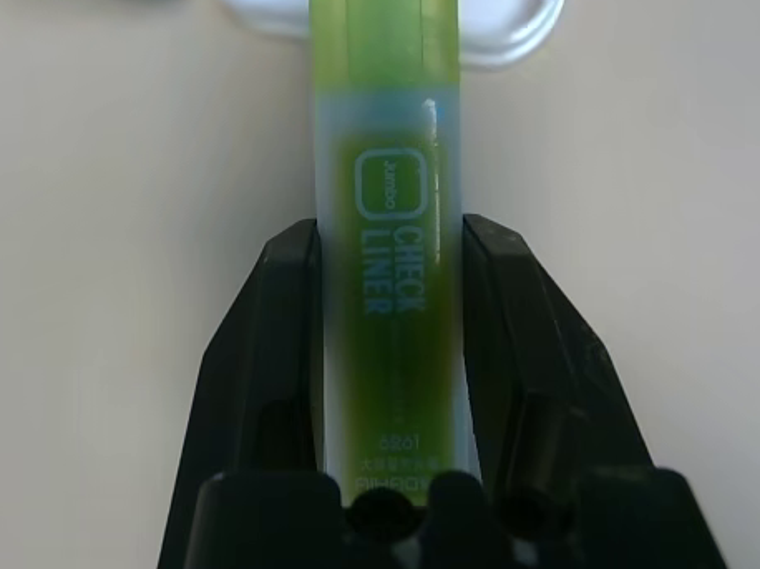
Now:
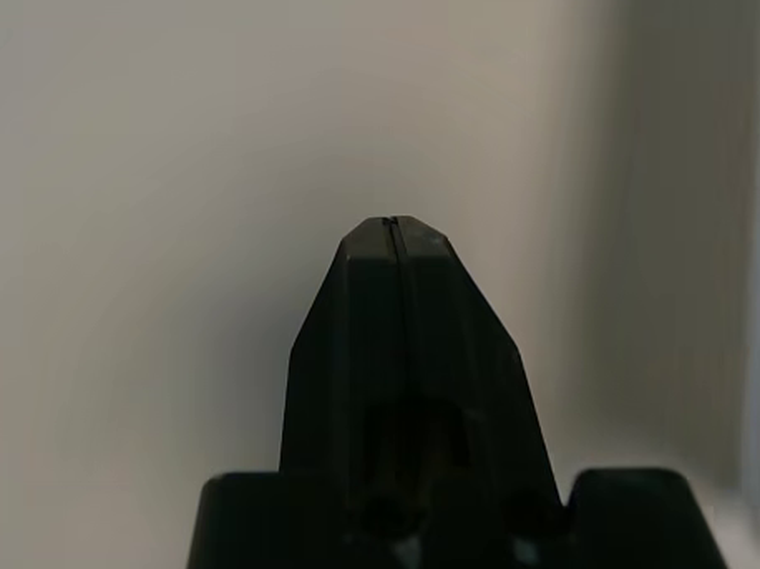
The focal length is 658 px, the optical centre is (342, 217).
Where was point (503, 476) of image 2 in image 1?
on the gripper
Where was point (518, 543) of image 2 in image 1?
on the gripper
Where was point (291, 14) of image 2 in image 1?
out of view
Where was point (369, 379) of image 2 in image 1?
on the gripper
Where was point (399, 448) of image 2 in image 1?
on the gripper
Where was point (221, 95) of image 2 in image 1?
out of view
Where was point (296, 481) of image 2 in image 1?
on the gripper
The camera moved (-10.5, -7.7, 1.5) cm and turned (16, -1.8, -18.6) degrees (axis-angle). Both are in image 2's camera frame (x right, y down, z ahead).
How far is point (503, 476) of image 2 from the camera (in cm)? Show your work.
Match in image 1: it moves with the camera, so can't triangulate
Estimated depth: about 6.6 cm
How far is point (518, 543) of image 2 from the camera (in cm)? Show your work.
Match in image 1: it moves with the camera, so can't triangulate
Estimated depth: about 5.9 cm
